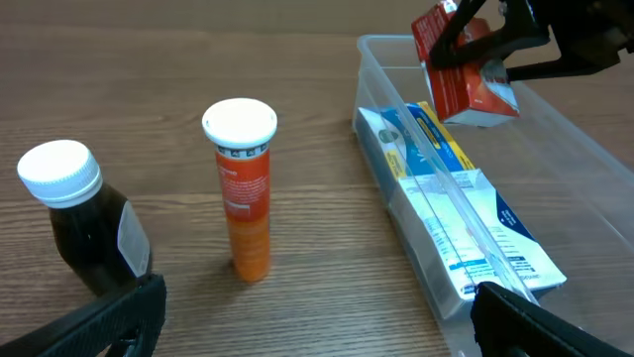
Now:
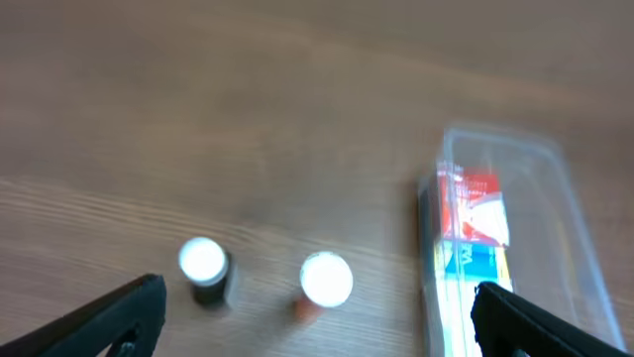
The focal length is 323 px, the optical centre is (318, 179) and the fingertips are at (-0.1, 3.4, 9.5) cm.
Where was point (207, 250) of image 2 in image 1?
[66, 147]
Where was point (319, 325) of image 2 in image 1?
[273, 278]
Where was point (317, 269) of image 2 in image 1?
[228, 108]
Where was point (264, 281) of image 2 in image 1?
[189, 245]
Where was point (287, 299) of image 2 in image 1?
[223, 259]
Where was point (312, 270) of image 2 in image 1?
[218, 113]
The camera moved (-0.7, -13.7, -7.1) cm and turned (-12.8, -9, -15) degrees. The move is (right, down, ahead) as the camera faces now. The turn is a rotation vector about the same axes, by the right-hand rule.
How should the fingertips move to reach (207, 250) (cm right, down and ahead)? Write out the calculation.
In image 1: (66, 147)
Lens distortion: small
With the camera's turn undone = (66, 147) rotated by (12.8, 9, 15) degrees = (150, 22)
Parallax in y = 22 − 250 = -228 px
Pixels from centre = 22 − 179 = -157 px
Depth = (focal length × move down − pixels from centre × move ahead) ÷ parallax = (323 × (-13.7) − (-157) × (-7.1)) ÷ (-228) = (-4425.1 − 1114.7) ÷ (-228) = -5539.8 ÷ (-228) = 24.3 cm
Right of the camera = (x − centre x) × depth ÷ focal length = (207 − 318) × 24.3 ÷ 323 = -8.4 cm
Down from the camera = (y − centre y) × depth ÷ focal length = (250 − 179) × 24.3 ÷ 323 = 5.3 cm
From the fingertips = (right, down, depth) − fingertips = (-8.4, 5.3, 24.3) − (-0.1, 3.4, 9.5) = (-8.3, 1.9, 14.8) cm
Between the fingers? no
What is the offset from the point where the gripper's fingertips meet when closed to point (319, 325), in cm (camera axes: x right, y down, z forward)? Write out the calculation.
In image 1: (273, 278)
Lens distortion: small
With the camera's turn undone = (273, 278) rotated by (12.8, 9, 15) degrees = (311, 195)
Parallax in y = 195 − 325 = -130 px
Pixels from centre = 195 − 179 = 16 px
Depth = (focal length × move down − pixels from centre × move ahead) ÷ parallax = (323 × (-13.7) − 16 × (-7.1)) ÷ (-130) = (-4425.1 − (-113.6)) ÷ (-130) = -4311.5 ÷ (-130) = 33.2 cm
Right of the camera = (x − centre x) × depth ÷ focal length = (319 − 318) × 33.2 ÷ 323 = 0.1 cm
Down from the camera = (y − centre y) × depth ÷ focal length = (325 − 179) × 33.2 ÷ 323 = 15.0 cm
From the fingertips = (right, down, depth) − fingertips = (0.1, 15.0, 33.2) − (-0.1, 3.4, 9.5) = (0.2, 11.6, 23.7) cm
Between the fingers? no
